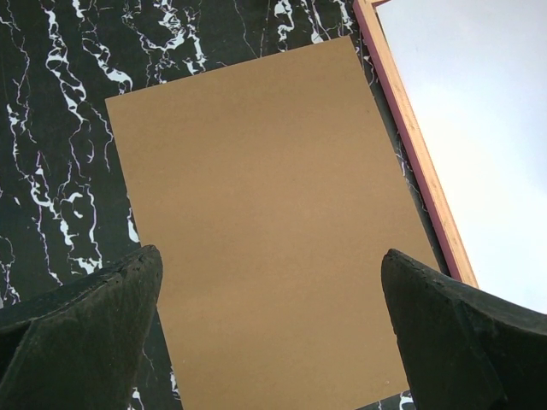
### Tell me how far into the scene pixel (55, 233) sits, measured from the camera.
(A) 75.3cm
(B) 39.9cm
B

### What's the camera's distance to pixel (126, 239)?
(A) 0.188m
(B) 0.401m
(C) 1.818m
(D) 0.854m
B

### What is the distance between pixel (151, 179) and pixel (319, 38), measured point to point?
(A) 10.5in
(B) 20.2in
A

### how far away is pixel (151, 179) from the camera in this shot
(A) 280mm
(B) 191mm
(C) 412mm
C

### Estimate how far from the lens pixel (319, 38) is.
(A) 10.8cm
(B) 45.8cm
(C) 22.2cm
B

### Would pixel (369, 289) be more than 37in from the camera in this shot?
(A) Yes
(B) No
B

